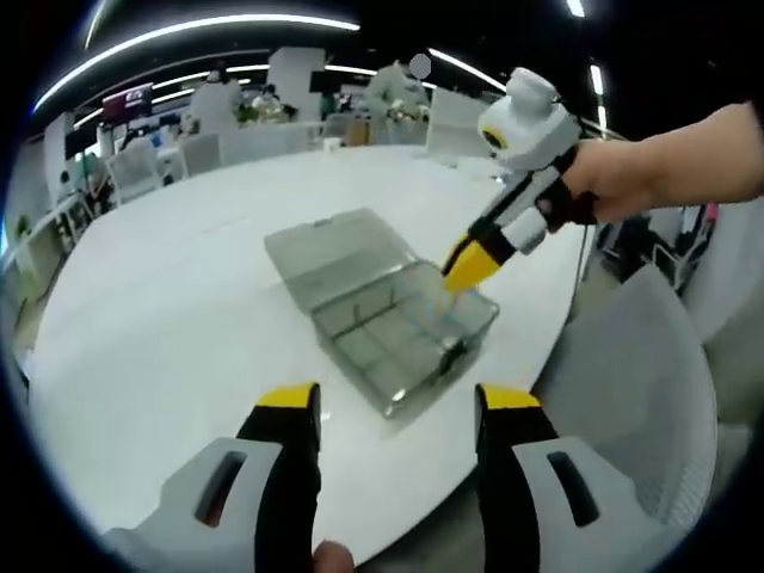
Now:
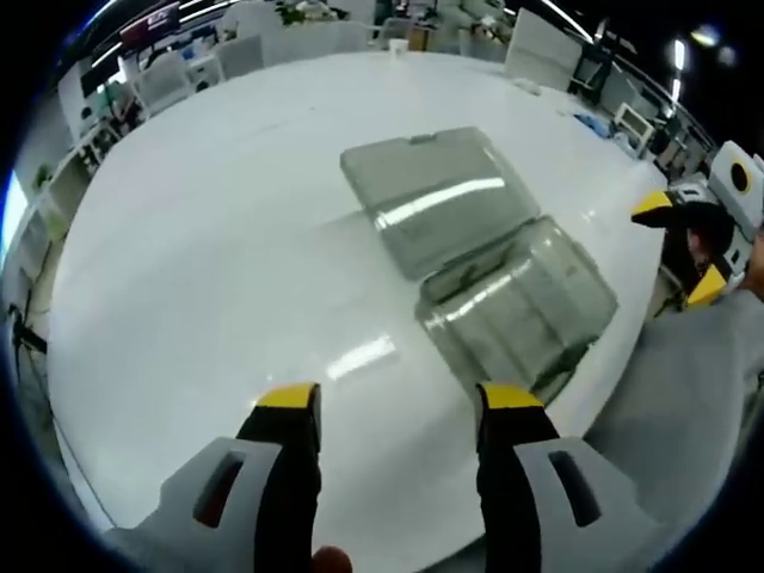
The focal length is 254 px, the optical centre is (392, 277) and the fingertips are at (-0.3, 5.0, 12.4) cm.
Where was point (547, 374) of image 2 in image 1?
[434, 374]
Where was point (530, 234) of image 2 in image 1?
[409, 276]
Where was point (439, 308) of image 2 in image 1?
[338, 341]
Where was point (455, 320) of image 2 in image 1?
[350, 347]
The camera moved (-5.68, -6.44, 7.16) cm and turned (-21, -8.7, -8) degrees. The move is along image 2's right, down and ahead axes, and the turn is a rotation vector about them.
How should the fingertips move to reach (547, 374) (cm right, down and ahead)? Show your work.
Same point in image 1: (434, 374)
Lens distortion: too large to triangulate
Depth by eye ≈ 17.3 cm
Right of the camera ≈ 13.0 cm
Down from the camera ≈ 8.1 cm
Offset = (right, down, depth) - fingertips = (13.0, 8.1, 17.3) - (-0.3, 5.0, 12.4) = (13.3, 3.1, 4.9) cm
Would closing now pinch that exact spot? no
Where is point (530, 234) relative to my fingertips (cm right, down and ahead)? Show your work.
Same point in image 1: (409, 276)
Lens distortion: too large to triangulate
Depth by eye ≈ 21.9 cm
Right of the camera ≈ 13.4 cm
Down from the camera ≈ -4.2 cm
Offset = (right, down, depth) - fingertips = (13.4, -4.2, 21.9) - (-0.3, 5.0, 12.4) = (13.7, -9.2, 9.5) cm
Would closing now pinch that exact spot? no
